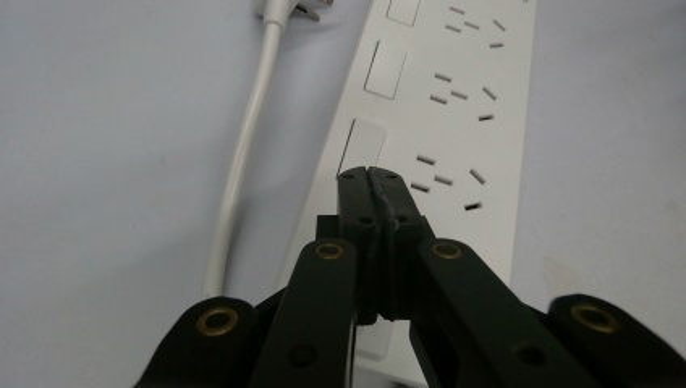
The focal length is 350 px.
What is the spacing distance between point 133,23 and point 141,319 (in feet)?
0.46

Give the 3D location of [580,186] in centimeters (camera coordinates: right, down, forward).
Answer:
(12.5, -0.4, 18.4)

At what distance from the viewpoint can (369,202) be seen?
89 mm

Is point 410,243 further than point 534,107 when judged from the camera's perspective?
No

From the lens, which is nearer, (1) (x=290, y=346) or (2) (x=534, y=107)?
(1) (x=290, y=346)

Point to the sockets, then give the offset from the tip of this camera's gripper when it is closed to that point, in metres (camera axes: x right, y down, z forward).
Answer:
[452, 173], offset (0.035, -0.010, 0.034)

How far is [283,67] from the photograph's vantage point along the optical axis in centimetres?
17.9

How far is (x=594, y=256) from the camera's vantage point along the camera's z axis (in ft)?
0.57

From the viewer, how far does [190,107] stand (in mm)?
163

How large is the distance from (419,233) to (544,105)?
16.4cm

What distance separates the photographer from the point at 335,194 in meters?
0.14

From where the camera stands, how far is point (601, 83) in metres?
0.21

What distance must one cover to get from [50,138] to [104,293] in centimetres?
7.2

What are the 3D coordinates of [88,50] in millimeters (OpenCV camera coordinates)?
(-120, -68, 164)

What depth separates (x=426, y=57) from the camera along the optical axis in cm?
16.3

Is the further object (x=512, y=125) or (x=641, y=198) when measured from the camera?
(x=641, y=198)

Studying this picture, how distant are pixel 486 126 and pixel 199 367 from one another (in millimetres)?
146

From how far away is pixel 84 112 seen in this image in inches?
6.08
